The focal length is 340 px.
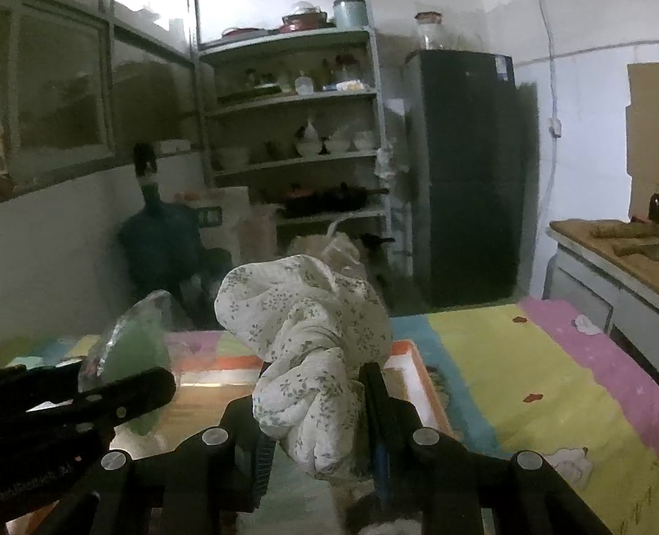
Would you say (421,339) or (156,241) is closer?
(421,339)

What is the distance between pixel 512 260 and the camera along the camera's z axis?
189.2cm

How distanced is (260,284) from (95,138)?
120.7 cm

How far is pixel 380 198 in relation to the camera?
2004 mm

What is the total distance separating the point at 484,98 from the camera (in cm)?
148.0

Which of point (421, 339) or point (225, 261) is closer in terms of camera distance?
point (421, 339)

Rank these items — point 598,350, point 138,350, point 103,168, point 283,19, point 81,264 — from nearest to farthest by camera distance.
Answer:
point 138,350, point 598,350, point 81,264, point 103,168, point 283,19

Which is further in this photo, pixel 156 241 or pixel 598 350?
pixel 156 241

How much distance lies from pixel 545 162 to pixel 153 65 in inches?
84.65

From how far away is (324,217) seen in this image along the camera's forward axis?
74.39 inches

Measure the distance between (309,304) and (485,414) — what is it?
0.723ft

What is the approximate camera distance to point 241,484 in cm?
6.3

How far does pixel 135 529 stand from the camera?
48 mm

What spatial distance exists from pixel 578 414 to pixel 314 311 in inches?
10.44

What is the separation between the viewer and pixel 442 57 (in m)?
1.398

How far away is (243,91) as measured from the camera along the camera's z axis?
1.662 meters

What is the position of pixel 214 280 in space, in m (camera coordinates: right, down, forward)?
(-0.377, 0.040, 1.077)

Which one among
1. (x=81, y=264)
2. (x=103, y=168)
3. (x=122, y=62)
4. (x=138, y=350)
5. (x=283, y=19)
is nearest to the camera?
(x=138, y=350)

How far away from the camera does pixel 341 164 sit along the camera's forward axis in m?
2.023

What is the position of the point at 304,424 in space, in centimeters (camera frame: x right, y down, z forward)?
(-0.6, 4.0, 8.1)

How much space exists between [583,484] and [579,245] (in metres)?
0.840

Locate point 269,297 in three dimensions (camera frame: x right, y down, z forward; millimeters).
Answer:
(-20, 10, 113)

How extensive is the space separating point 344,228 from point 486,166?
907 millimetres
